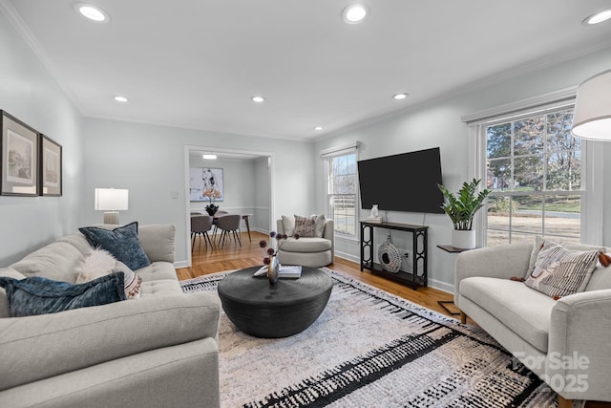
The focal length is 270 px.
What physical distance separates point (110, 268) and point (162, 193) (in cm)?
291

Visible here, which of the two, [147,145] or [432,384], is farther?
[147,145]

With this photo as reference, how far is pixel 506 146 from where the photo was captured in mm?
2836

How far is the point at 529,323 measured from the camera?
1.54 metres

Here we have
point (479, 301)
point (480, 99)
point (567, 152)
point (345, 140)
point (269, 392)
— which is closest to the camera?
point (269, 392)

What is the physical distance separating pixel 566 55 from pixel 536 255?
173cm

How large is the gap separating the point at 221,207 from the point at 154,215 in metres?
4.04

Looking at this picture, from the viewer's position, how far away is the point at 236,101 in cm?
339

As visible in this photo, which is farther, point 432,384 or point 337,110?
point 337,110

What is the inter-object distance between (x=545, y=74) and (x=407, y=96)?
50.4 inches

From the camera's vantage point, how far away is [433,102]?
3377 mm

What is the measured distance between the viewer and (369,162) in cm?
418

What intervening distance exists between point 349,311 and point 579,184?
2.34 meters

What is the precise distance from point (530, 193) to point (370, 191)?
78.3 inches

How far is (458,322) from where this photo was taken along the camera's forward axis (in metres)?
2.41

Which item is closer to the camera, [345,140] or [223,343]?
[223,343]

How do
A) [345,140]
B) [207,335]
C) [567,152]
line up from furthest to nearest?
[345,140]
[567,152]
[207,335]

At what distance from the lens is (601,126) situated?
1497 millimetres

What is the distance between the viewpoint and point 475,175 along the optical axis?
2.99m

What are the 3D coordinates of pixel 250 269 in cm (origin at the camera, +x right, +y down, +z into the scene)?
(-57, 68, 275)

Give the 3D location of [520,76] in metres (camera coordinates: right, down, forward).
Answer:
(2.11, -1.24, 2.60)

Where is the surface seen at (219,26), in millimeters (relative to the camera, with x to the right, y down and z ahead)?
(-614, -1262, 1889)

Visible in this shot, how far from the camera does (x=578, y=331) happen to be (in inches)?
52.6
